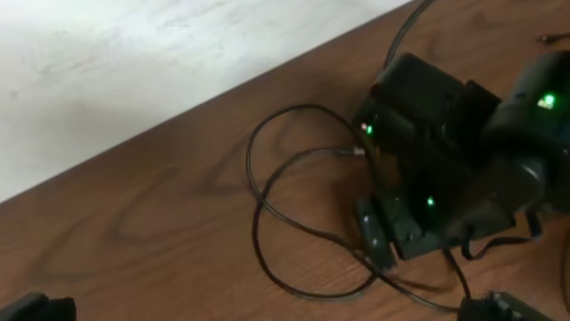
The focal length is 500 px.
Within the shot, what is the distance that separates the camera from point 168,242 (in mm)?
528

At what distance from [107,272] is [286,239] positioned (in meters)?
0.189

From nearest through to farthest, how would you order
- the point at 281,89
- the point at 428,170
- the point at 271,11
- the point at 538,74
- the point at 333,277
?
the point at 538,74 → the point at 428,170 → the point at 333,277 → the point at 271,11 → the point at 281,89

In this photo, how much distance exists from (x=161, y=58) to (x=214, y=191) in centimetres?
15.6

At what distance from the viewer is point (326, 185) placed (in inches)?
22.03

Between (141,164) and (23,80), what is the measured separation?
16.9 centimetres

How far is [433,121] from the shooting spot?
32.6 centimetres

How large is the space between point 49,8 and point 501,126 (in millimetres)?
356

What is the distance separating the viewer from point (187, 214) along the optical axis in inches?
21.41

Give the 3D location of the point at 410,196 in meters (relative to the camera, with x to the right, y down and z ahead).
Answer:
(0.108, 0.031, 0.432)

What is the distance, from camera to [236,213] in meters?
0.544

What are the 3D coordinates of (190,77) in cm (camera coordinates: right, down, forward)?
(-10.9, -9.6, 56.5)

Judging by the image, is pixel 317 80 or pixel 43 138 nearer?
pixel 43 138

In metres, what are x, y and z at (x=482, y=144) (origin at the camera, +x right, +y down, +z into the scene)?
(0.121, -0.010, 0.309)

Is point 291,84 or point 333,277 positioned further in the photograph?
point 291,84

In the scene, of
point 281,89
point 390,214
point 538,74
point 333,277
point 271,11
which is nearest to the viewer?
point 538,74

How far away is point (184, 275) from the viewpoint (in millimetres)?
511

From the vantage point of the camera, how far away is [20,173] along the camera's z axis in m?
0.530

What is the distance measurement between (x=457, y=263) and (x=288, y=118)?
24.9 cm

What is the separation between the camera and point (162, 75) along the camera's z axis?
1.761 feet

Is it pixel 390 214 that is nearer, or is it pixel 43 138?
pixel 390 214

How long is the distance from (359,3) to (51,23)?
38.0 cm

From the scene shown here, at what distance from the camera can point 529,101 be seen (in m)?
0.281
